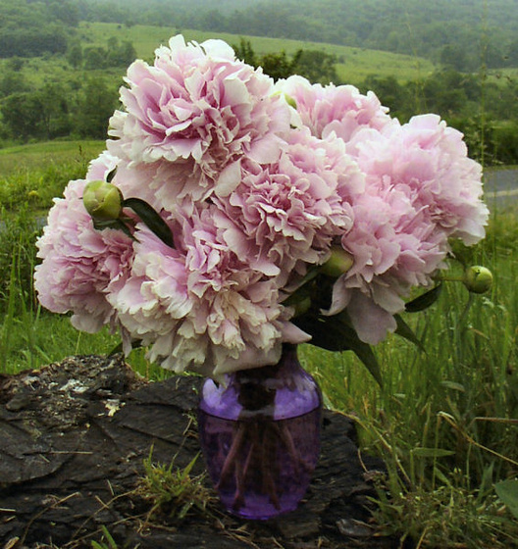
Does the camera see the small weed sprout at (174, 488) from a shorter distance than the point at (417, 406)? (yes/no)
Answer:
Yes.
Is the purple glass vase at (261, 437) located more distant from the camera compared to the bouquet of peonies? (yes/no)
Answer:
Yes.
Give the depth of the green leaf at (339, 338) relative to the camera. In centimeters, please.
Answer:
Approximately 114.1cm.
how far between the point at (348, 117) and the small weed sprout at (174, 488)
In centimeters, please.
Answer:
Approximately 44.8cm.
